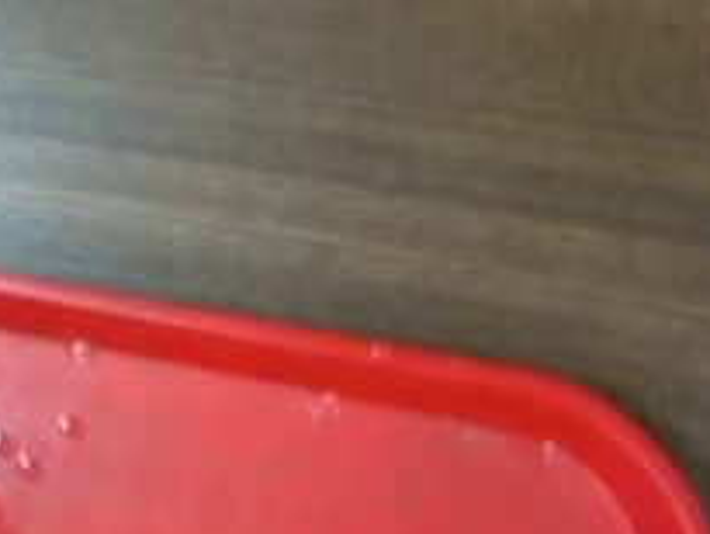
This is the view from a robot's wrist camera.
The z-distance from the camera to the spot at (355,254) is twenty-nine centimetres.
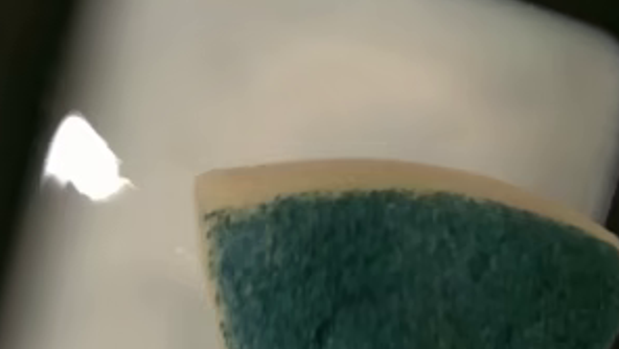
The z-distance from the camera to the spot at (394,324) is nine centimetres.
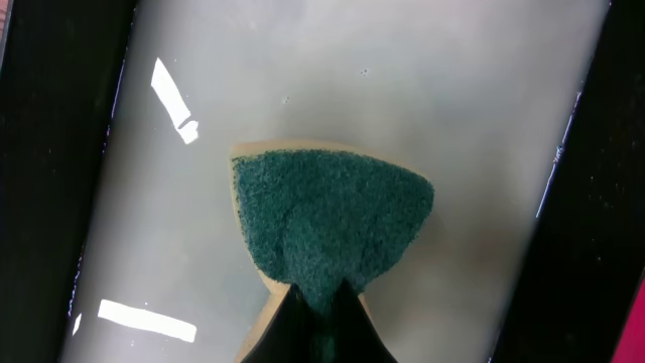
The z-distance from the camera to the spot at (30,304) is ten centimetres.
